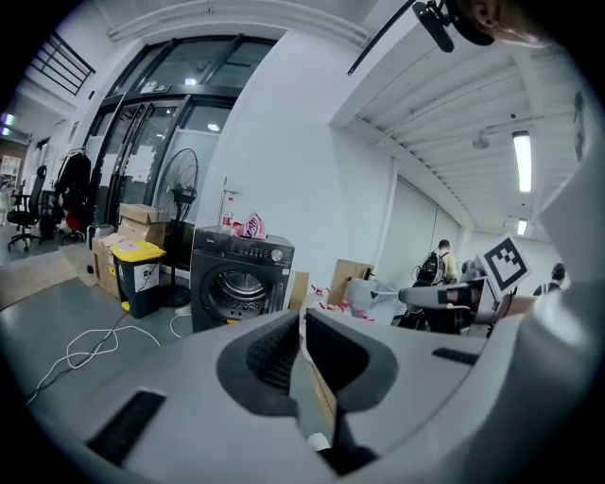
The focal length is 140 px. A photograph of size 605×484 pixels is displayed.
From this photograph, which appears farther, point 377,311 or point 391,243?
point 391,243

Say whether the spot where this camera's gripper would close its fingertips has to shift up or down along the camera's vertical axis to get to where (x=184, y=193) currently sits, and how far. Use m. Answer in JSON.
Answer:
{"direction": "up", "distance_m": 0.479}

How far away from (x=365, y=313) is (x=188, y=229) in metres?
2.203

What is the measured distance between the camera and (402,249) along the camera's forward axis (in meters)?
2.233

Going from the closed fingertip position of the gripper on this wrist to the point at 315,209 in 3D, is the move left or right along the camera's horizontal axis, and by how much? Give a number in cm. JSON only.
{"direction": "right", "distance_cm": 13.7}

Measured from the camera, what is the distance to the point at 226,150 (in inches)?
49.90

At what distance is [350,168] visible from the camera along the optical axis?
1.664 meters

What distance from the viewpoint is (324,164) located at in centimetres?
156.3

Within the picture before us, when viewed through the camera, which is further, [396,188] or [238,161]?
[396,188]

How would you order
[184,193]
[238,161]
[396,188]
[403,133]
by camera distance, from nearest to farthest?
[184,193]
[238,161]
[403,133]
[396,188]

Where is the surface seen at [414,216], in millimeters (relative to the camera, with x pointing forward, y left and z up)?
(2282, -2123, 476)

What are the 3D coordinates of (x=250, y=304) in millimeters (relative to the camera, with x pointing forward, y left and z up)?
(1014, 406, -488)

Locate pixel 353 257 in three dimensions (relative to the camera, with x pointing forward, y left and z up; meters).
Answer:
(1.841, -0.675, -0.210)

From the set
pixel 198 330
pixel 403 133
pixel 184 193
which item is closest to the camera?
pixel 198 330

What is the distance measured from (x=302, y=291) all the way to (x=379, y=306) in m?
0.907

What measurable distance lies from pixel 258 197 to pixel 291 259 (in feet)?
2.972

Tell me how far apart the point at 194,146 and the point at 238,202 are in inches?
45.19

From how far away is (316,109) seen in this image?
56.08 inches

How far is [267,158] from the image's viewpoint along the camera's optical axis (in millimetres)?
1386

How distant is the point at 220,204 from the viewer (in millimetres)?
1329

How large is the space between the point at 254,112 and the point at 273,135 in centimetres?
38.7

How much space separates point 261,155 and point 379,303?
6.786ft

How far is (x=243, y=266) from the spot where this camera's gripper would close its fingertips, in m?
0.755

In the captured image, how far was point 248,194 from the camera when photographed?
1.395 m

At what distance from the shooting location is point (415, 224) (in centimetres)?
230.9

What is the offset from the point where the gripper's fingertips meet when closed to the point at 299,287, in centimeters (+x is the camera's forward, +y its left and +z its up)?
(152.1, 4.8, -48.8)

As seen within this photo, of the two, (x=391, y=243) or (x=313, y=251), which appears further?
(x=391, y=243)
